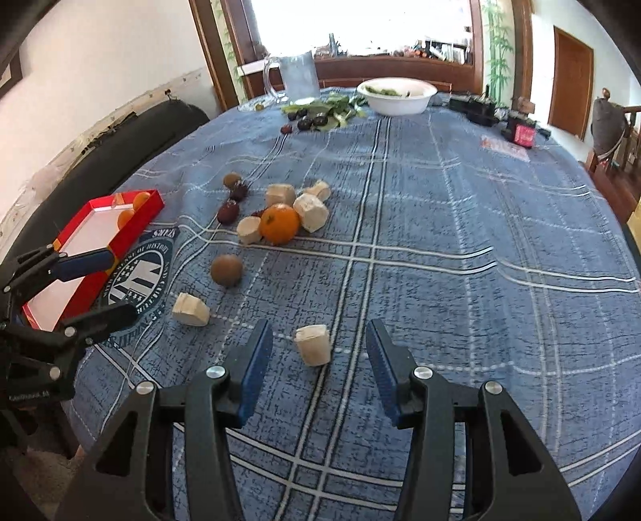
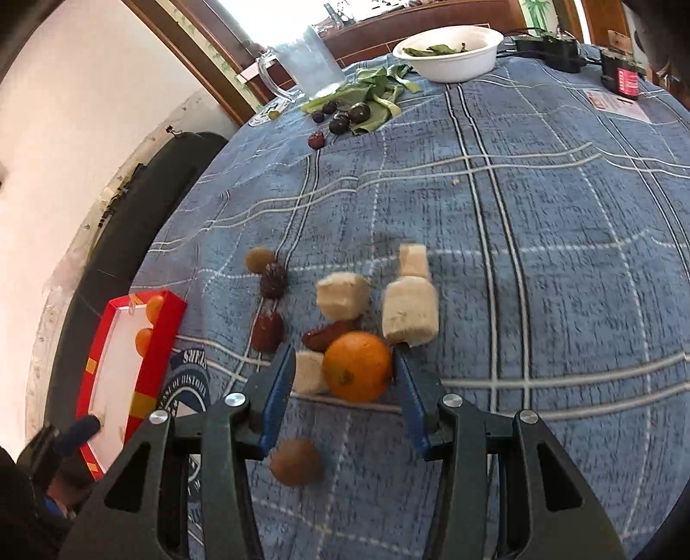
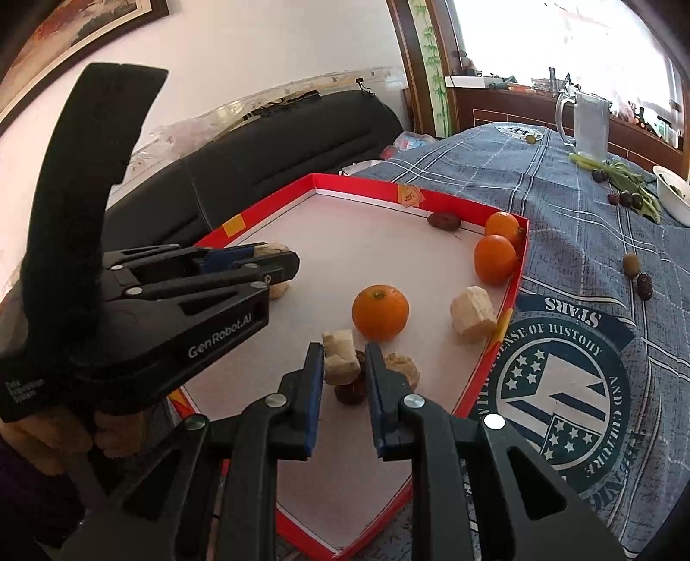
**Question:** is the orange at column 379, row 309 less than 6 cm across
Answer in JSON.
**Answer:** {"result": true}

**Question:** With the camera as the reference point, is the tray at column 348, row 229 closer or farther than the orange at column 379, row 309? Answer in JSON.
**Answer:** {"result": "farther"}

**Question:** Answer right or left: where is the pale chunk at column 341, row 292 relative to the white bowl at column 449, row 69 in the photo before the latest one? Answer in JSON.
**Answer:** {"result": "left"}

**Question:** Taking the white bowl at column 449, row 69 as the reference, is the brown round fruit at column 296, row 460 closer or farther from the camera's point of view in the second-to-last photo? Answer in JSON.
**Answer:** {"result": "closer"}

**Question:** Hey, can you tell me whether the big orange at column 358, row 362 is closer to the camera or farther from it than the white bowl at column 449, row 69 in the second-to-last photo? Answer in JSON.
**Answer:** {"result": "closer"}

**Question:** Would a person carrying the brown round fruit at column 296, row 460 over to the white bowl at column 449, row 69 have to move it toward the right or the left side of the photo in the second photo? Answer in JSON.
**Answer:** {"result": "right"}

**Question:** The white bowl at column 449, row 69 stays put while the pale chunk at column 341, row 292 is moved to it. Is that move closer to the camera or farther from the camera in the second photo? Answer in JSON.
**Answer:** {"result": "farther"}

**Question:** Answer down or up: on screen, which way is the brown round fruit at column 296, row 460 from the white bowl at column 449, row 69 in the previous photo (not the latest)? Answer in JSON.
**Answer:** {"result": "down"}

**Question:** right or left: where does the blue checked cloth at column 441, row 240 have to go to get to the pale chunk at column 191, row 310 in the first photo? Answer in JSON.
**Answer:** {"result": "left"}

